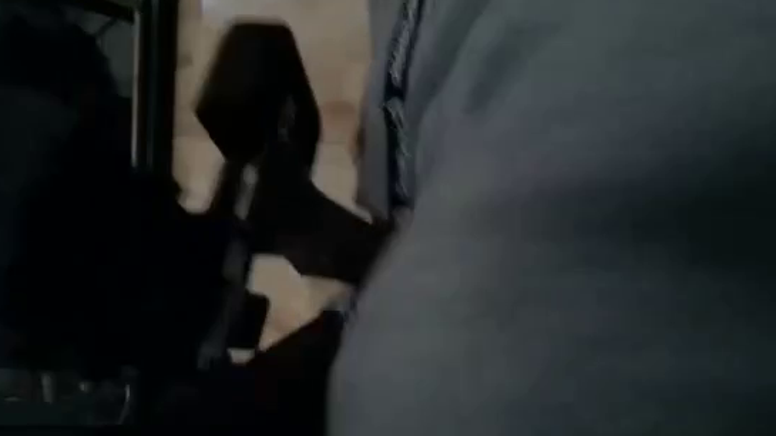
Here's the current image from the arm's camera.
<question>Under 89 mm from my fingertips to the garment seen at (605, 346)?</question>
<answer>yes</answer>
